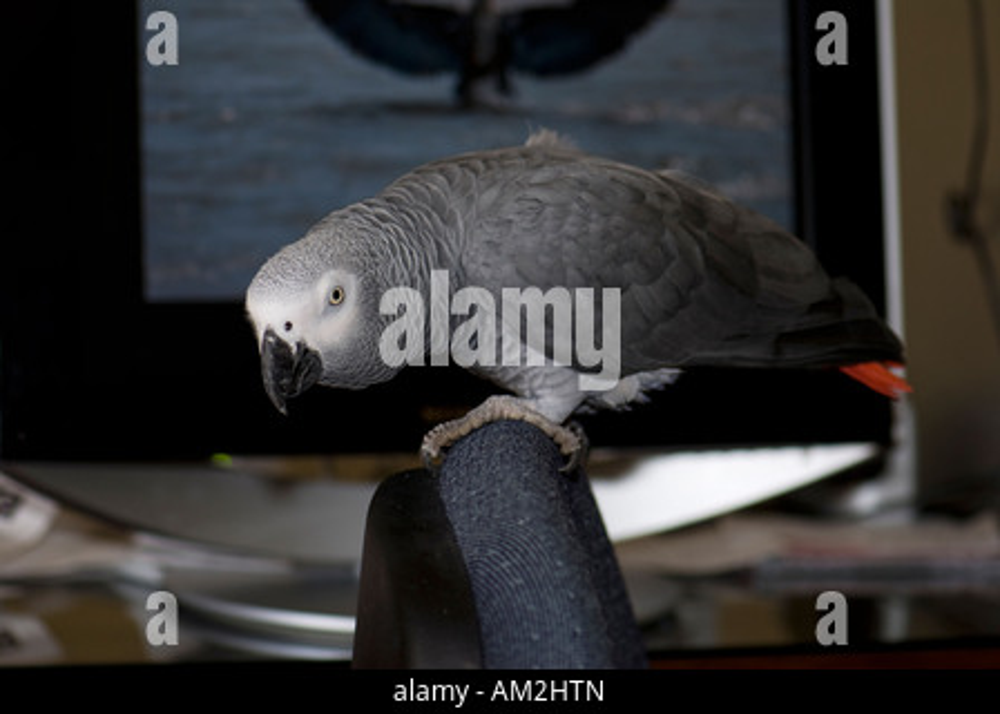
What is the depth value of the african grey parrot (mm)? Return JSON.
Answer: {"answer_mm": 659}
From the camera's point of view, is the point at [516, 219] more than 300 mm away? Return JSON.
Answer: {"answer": true}
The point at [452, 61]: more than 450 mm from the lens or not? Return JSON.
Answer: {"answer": true}
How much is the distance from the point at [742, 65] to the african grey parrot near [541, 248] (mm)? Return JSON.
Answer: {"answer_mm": 353}
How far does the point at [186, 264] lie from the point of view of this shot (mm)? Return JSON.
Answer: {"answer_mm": 924}
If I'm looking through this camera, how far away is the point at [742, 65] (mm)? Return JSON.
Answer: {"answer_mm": 956}
